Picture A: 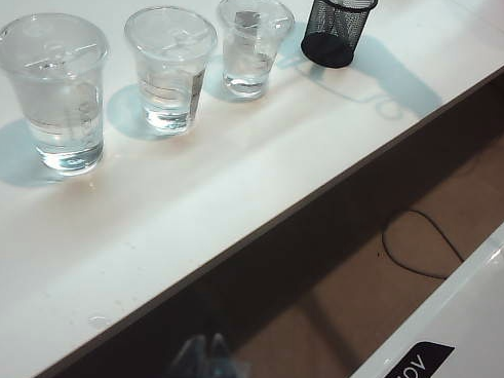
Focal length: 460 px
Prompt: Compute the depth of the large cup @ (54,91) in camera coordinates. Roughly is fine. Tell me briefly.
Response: The large cup @ (54,91) lies at roughly 40cm from the camera.

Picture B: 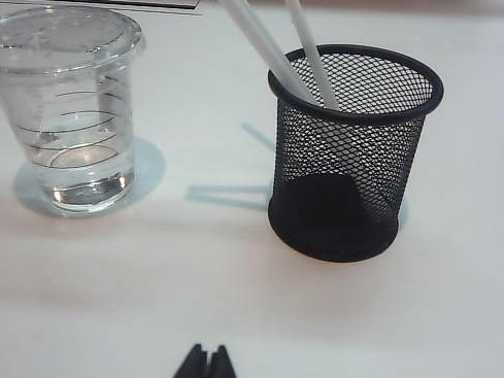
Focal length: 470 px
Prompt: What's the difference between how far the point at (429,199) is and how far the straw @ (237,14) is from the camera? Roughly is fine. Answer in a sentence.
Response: The point at (429,199) sits deeper in the scene than the straw @ (237,14), by 11cm.

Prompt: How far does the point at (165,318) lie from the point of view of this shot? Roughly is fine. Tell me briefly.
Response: The point at (165,318) sits 25cm from the camera.

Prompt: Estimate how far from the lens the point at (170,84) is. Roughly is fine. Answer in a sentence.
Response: The distance between the lens and the point at (170,84) is 45cm.

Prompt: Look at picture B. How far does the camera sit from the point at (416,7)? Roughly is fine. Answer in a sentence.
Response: The distance between the camera and the point at (416,7) comes out to 65cm.

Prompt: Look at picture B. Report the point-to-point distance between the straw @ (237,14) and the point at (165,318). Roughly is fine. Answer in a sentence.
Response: A straight line from the straw @ (237,14) to the point at (165,318) would be 16cm long.

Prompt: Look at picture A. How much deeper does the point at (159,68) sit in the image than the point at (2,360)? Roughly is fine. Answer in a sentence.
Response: The additional distance from the camera to the point at (159,68), beyond the point at (2,360), is 9cm.

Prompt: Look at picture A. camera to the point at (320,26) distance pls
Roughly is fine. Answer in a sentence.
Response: Along the camera's viewing axis, the point at (320,26) is 66cm out.

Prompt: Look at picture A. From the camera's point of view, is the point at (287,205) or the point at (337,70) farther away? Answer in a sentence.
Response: Comparing how far the point at (337,70) and the point at (287,205) are from the camera, the farther is the point at (337,70).

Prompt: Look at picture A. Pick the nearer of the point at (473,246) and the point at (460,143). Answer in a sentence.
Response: Looking at the point at (473,246) and the point at (460,143), what sits nearer the lens is the point at (473,246).

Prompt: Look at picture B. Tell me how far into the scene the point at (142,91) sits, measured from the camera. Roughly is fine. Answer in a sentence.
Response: By my estimate, the point at (142,91) is 44cm from the camera.

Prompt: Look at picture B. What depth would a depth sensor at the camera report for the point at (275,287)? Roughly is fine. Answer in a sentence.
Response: The distance between the camera and the point at (275,287) comes out to 26cm.

